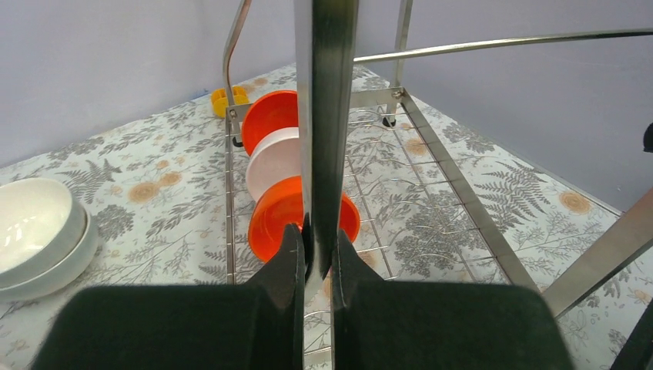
the depth at point <363, 105>?
=> 592 millimeters
what depth is point <447, 208> at
=> 463 millimeters
How far are point <447, 208> and point <363, 105> from each other?
=> 242 millimeters
Is point <112, 240> or point <18, 146> the nearer one?
=> point <112, 240>
How far does point <248, 256> lie from the point of view of this shot?
=> 406 millimeters
Identify whichever of point <529, 106> and point <26, 186> lies farther from the camera.
=> point <529, 106>
